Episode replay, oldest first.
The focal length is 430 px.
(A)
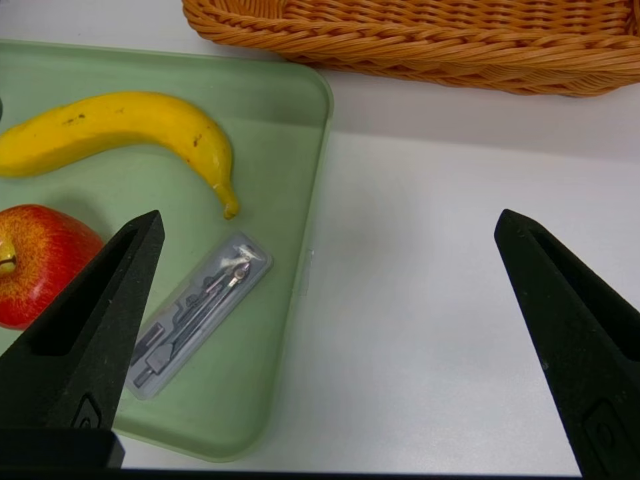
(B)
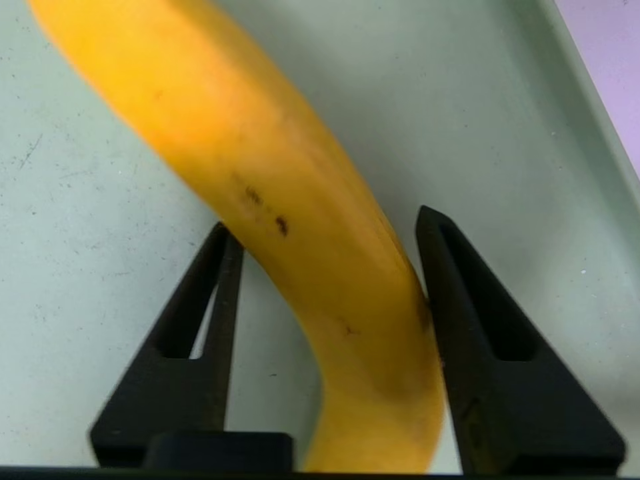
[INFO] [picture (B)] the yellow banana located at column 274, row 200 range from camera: 3.8 inches.
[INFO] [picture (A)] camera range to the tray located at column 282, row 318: 11.1 inches.
